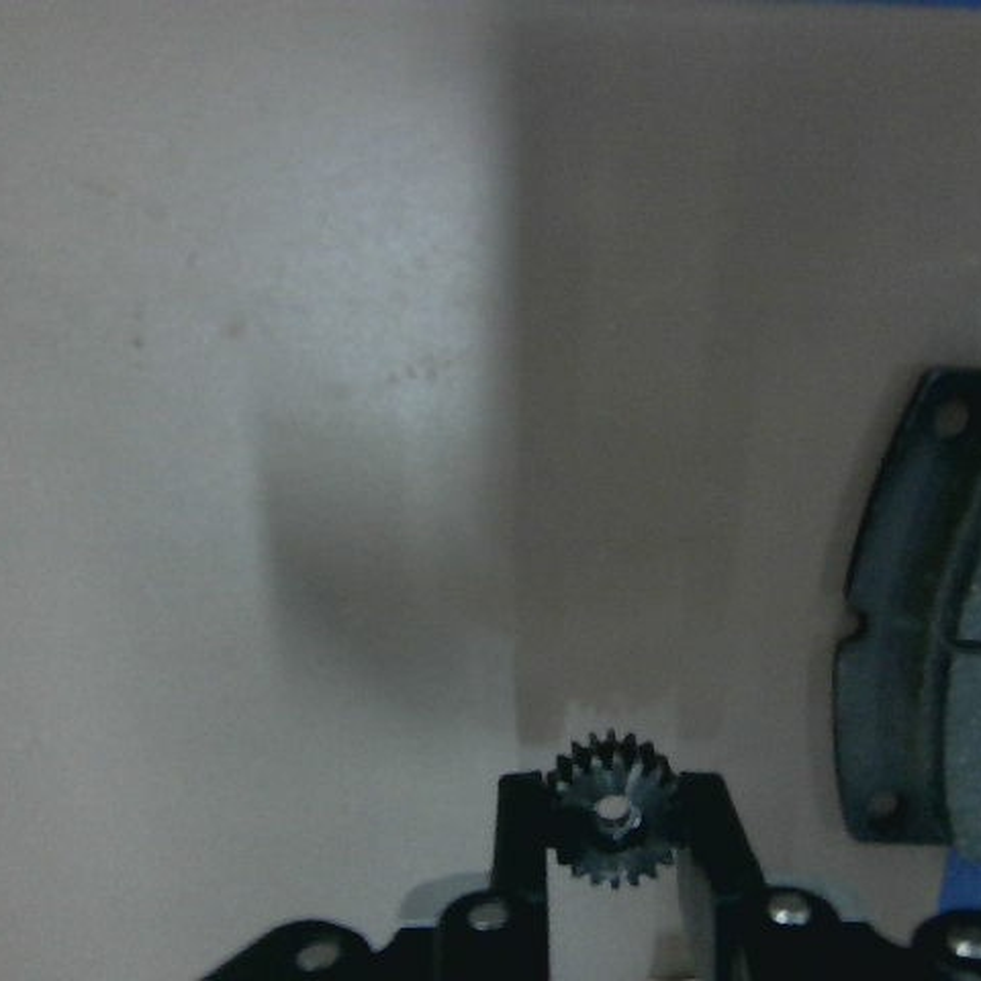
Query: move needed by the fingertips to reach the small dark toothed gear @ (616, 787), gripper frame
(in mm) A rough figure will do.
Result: 0 mm right, 12 mm up, 9 mm back
